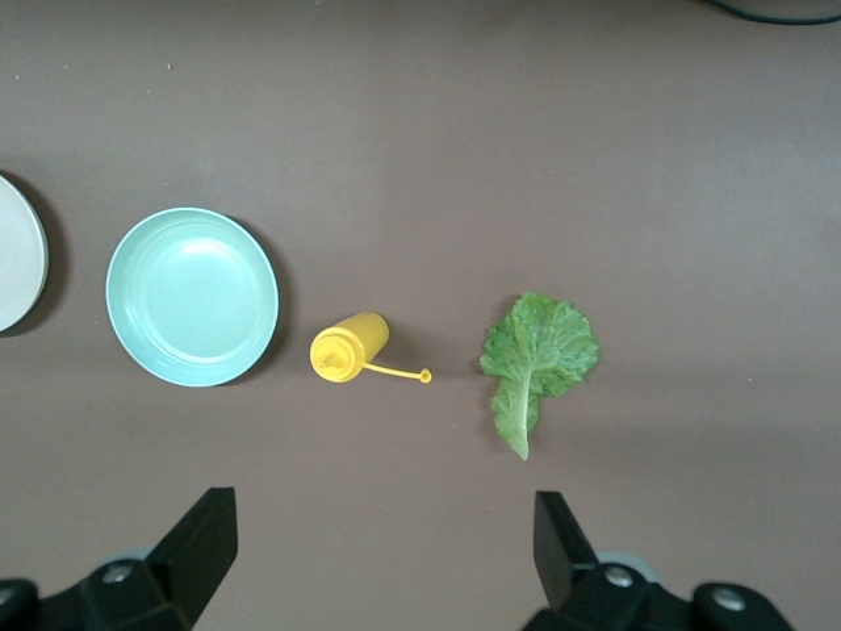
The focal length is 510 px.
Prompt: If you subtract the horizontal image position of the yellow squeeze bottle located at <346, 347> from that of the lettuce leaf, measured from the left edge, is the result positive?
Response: yes

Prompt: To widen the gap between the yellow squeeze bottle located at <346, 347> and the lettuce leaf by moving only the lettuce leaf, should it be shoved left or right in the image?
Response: right

